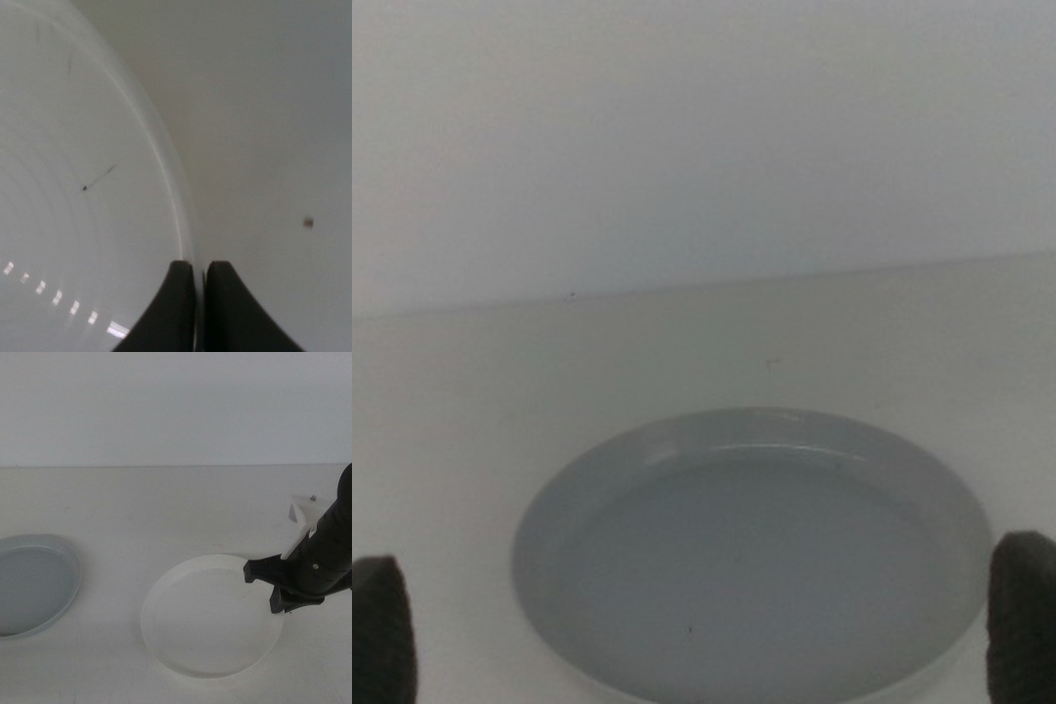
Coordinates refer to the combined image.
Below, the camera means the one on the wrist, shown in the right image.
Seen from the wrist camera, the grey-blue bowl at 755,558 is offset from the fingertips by 27 millimeters right.
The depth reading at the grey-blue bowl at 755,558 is 386 millimeters.
